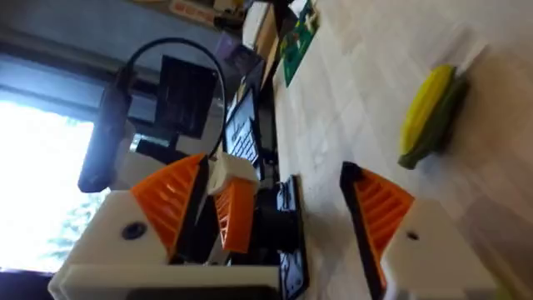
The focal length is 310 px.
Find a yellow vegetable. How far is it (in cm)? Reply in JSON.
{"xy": [431, 90], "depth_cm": 25.6}
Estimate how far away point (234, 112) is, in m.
1.077
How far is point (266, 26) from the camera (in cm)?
171.1
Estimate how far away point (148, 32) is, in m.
2.780
